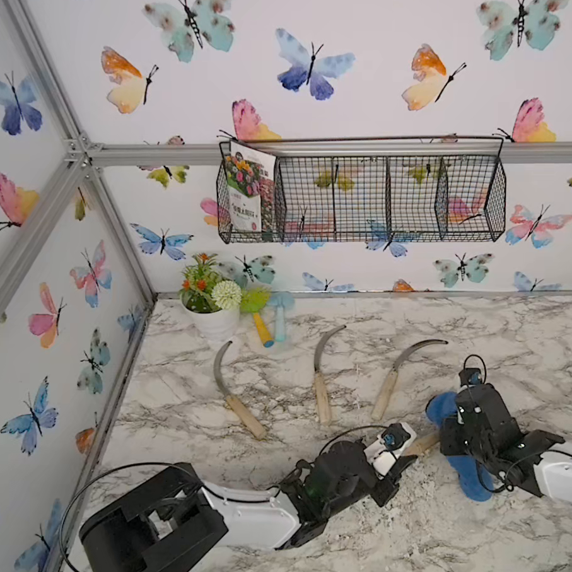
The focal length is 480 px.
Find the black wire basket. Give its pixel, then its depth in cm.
(455, 186), 98.6 cm
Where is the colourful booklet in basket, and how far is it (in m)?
(249, 173), 0.891 m
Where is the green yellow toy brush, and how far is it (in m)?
(254, 302), 1.197 m
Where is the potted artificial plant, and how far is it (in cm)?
(210, 299), 102.3 cm
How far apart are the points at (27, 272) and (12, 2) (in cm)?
42.1
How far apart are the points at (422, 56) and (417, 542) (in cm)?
86.1
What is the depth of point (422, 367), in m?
1.090
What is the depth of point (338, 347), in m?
1.122
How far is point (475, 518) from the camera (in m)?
0.873
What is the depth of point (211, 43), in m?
0.823
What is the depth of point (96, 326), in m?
1.057
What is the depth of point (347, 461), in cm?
66.3
